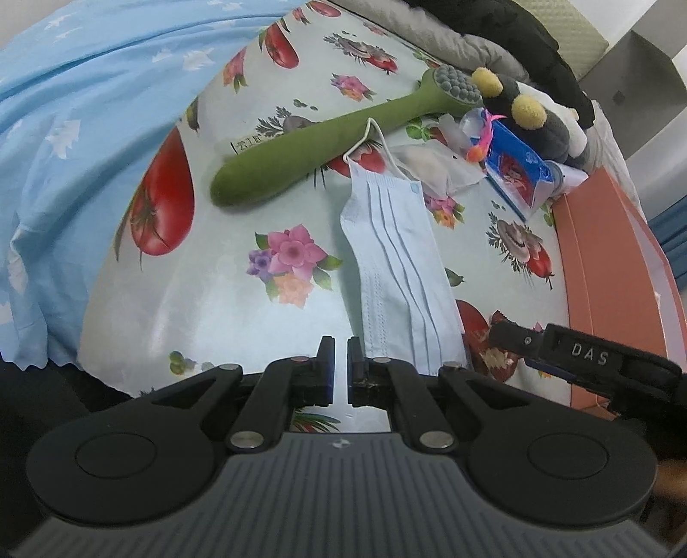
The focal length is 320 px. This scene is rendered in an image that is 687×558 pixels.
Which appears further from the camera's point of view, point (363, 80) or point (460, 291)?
point (363, 80)

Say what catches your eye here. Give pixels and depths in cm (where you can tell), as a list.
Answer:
- dark plush toy (545,124): 36.9 cm
- light blue sheet (86,111)
- pale blue face mask (399,266): 23.3 cm
- long green soft stick (318,146): 23.8 cm

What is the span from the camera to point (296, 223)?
223 mm

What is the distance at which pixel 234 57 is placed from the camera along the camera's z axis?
0.205m

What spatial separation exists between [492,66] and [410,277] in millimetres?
603

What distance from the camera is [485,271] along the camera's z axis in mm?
288

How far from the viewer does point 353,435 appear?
0.061 m

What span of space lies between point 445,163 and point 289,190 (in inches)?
6.45

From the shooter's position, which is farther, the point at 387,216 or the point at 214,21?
the point at 214,21

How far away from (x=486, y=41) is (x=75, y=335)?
79.3cm

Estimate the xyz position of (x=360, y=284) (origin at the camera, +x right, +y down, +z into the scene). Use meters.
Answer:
(0.012, 0.009, 0.214)

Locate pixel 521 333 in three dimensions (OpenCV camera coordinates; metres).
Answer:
(0.119, 0.042, 0.189)

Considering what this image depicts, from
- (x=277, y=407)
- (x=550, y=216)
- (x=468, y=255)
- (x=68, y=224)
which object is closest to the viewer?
(x=277, y=407)

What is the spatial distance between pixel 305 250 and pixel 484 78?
1.426 feet

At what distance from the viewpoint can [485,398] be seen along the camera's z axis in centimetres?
7.8

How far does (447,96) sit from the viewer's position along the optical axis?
37.6 centimetres

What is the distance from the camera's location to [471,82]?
408mm

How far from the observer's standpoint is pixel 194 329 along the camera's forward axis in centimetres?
16.4
